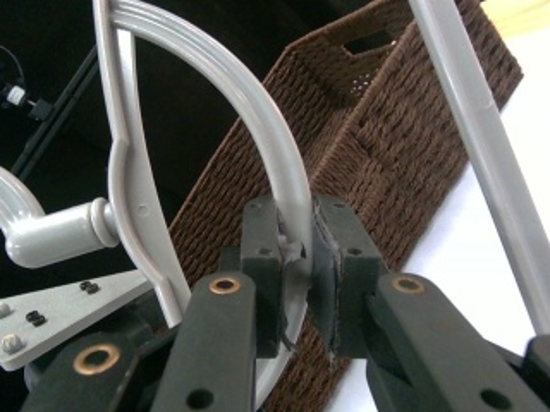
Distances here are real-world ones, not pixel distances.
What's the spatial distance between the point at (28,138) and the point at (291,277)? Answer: 1.031 metres.
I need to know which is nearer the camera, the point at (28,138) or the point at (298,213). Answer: The point at (298,213).
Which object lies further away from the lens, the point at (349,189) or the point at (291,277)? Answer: The point at (349,189).
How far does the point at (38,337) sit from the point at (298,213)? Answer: 0.109 metres.
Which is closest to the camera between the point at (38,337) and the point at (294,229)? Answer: The point at (294,229).
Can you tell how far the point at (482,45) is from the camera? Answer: 0.295 metres.
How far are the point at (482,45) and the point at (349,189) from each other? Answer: 0.161 metres.
